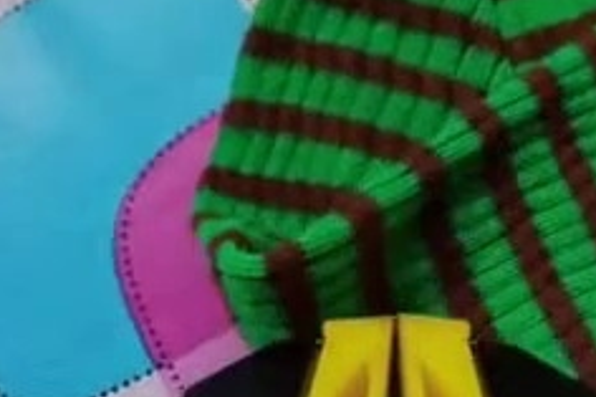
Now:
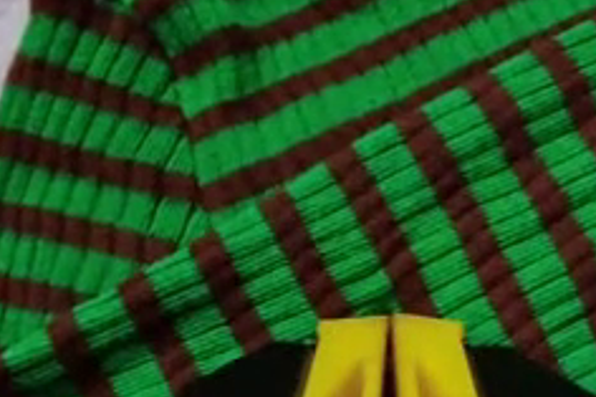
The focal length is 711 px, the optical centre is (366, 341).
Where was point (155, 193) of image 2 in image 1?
[462, 40]
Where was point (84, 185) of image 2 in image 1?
[385, 27]
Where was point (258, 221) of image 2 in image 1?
[576, 68]
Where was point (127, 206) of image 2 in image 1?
[432, 50]
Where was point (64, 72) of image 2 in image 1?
out of view
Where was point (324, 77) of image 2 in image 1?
out of view
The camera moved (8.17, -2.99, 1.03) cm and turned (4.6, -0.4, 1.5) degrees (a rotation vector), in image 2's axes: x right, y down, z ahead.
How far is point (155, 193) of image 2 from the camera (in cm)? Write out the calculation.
In image 1: (462, 40)
Lens distortion: too large to triangulate
Depth ~ 18.2 cm
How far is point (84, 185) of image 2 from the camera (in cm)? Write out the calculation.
In image 1: (385, 27)
Lens distortion: too large to triangulate
Depth ~ 18.4 cm
